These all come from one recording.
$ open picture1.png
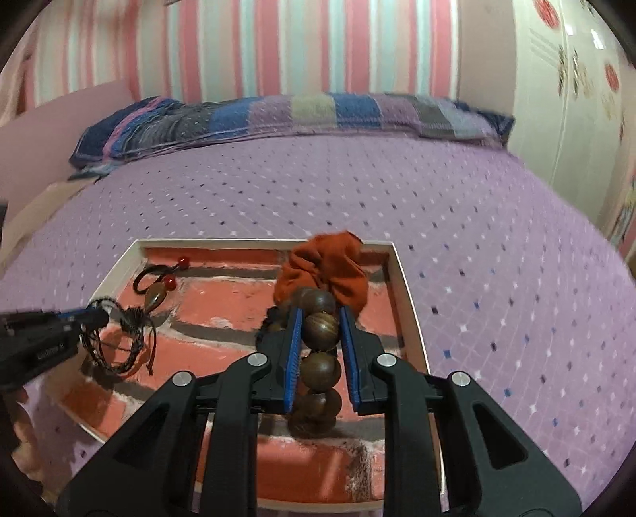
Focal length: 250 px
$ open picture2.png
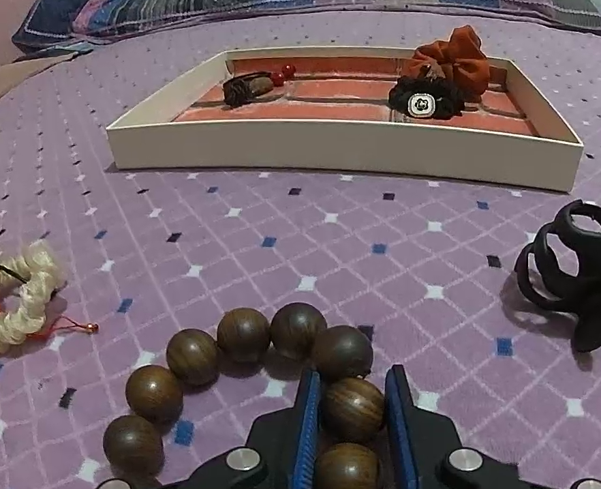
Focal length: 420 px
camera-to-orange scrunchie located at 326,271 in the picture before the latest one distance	8.1 inches
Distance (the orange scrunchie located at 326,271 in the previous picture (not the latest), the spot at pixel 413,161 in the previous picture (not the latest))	20.0 inches
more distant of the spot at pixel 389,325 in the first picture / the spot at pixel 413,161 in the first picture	the spot at pixel 413,161 in the first picture
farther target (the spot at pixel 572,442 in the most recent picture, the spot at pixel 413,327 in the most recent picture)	the spot at pixel 413,327 in the most recent picture
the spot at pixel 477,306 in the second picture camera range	6.2 inches
